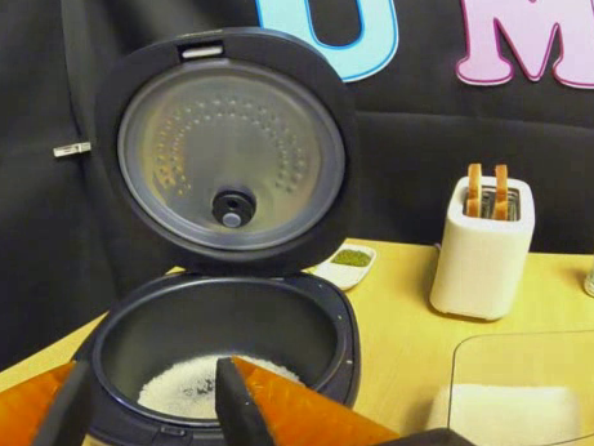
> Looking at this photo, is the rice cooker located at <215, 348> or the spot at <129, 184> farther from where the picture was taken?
the rice cooker located at <215, 348>
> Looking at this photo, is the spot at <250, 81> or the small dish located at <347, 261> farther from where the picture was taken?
the small dish located at <347, 261>
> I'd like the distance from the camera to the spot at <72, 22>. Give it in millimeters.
822 millimeters
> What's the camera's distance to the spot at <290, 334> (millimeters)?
419 millimeters
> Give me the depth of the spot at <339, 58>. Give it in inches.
29.3 inches
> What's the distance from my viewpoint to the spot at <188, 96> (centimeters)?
31.8 centimeters
